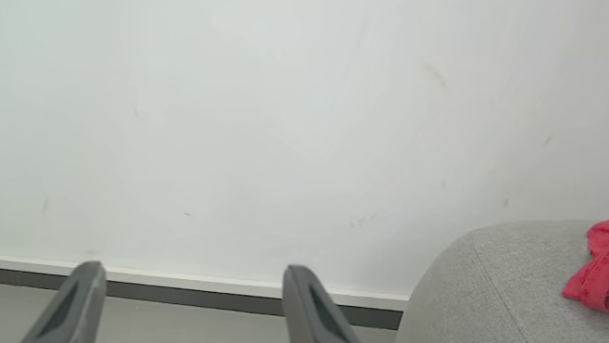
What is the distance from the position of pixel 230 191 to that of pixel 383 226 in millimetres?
248

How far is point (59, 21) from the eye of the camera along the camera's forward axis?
64.5 centimetres

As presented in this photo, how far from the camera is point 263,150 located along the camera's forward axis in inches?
27.94

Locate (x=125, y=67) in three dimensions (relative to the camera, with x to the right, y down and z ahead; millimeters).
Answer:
(-267, -160, 669)

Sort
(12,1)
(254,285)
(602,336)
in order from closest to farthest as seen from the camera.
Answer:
(602,336) < (12,1) < (254,285)

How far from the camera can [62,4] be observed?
63.7cm

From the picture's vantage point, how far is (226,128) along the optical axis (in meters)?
0.70

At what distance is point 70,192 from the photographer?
74.2 cm

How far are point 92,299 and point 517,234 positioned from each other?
1.465 feet

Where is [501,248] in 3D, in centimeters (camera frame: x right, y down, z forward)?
(17.5, 7.2, 44.9)

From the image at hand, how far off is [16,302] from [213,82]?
59.2 cm

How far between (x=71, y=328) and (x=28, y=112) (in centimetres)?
75.1

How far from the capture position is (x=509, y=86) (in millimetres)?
673

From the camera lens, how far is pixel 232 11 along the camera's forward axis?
64.3 cm

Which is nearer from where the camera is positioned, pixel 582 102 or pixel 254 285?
pixel 582 102

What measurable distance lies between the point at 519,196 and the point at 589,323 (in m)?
0.41

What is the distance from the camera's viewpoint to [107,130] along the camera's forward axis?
702 millimetres

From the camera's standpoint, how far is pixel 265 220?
751mm

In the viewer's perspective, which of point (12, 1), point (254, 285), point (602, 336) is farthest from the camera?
point (254, 285)

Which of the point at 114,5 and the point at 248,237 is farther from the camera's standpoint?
the point at 248,237

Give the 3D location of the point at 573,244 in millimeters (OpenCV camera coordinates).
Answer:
(224, 64, 430)

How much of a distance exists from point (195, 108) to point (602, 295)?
1.761 ft

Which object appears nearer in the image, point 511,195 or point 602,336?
point 602,336
